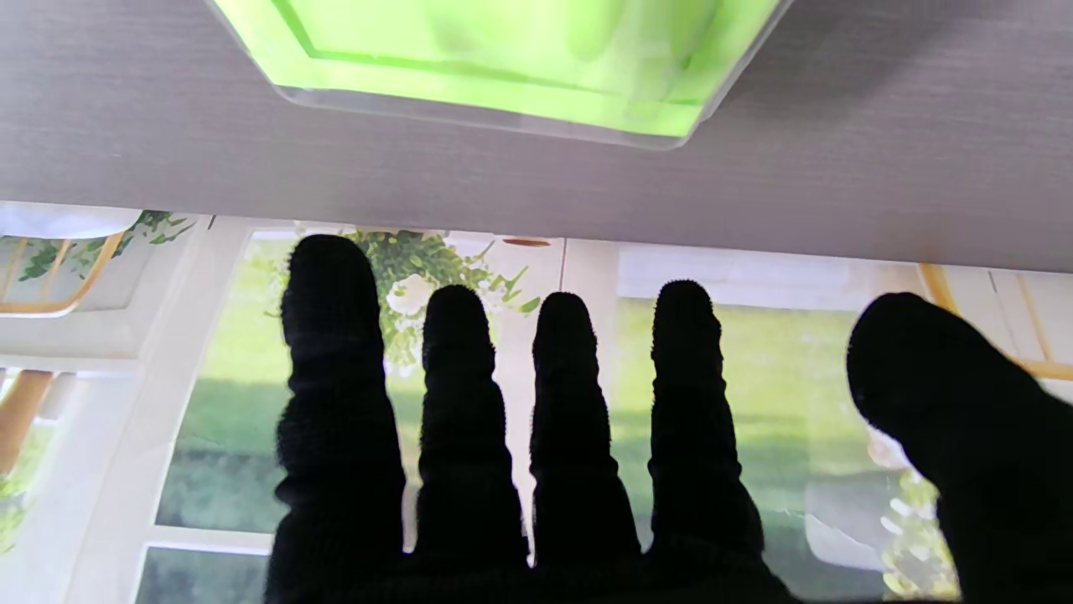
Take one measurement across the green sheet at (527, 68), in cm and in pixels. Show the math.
Real span ≈ 12.3 cm
Edge pixels: (261, 68), (734, 68)
Span in pixels = 734 - 261 = 473 px
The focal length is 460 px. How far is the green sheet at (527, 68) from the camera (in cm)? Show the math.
Distance from the camera = focal length × real span / span in pixels = 460 × 12.3 / 473 = 12.0 cm
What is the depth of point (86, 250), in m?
0.404
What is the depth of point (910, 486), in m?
0.254
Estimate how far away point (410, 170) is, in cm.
22.8
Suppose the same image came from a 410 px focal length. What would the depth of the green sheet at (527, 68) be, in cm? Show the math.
Distance from the camera = focal length × real span / span in pixels = 410 × 12.3 / 473 = 10.7 cm
